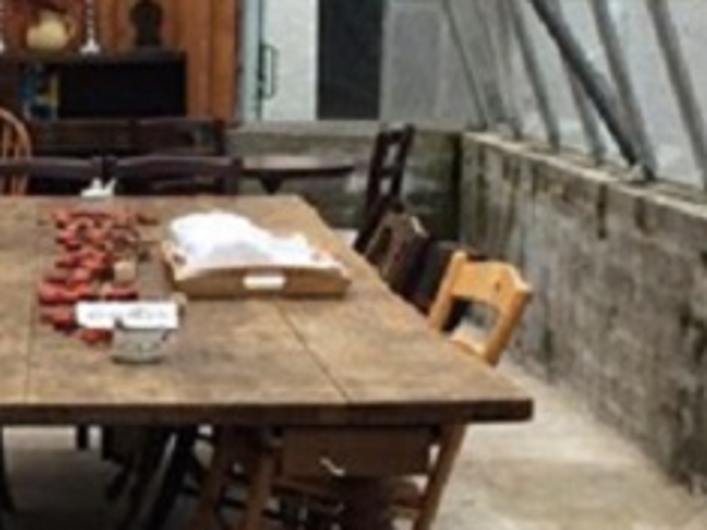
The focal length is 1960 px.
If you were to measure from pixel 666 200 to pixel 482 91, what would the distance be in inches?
119

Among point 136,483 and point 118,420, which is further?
point 136,483

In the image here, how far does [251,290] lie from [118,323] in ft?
2.99

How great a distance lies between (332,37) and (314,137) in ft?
1.63

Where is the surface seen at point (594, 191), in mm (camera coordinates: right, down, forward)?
(820, -255, 7023)

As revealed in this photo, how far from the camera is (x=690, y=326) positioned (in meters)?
5.92

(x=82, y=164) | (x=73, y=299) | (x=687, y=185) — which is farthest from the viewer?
(x=82, y=164)

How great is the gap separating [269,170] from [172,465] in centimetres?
292

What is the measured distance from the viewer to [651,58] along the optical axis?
655 centimetres

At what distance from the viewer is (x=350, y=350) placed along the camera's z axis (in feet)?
12.5

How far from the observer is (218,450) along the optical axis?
4.25 metres

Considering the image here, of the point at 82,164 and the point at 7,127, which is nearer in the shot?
the point at 82,164

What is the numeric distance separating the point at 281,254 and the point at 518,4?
373cm

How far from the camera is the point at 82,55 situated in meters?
9.45

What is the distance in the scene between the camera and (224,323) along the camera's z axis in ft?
13.5

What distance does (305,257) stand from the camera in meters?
4.66

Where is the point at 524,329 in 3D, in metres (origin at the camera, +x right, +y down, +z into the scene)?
(0.68, 0.26, 8.08)

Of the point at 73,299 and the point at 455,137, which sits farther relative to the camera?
the point at 455,137

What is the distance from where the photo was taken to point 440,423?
3.37 m

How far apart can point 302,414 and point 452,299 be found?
1.21 meters

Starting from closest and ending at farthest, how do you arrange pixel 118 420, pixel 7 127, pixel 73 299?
1. pixel 118 420
2. pixel 73 299
3. pixel 7 127

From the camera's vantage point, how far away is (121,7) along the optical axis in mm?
9689

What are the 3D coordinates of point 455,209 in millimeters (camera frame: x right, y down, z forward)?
(470, -261, 9407)
